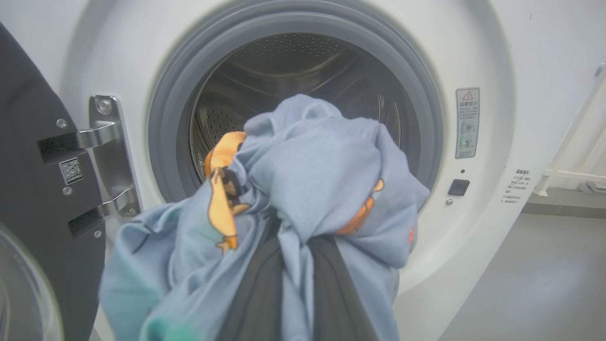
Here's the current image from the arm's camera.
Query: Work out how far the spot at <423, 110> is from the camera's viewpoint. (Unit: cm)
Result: 23.7 centimeters.
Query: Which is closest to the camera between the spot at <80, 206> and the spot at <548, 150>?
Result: The spot at <80, 206>.
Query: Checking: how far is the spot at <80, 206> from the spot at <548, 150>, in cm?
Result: 47.3 centimeters.
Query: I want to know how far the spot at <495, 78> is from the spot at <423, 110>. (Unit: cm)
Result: 7.5 centimeters.
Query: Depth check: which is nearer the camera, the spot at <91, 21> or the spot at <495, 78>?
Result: The spot at <91, 21>.
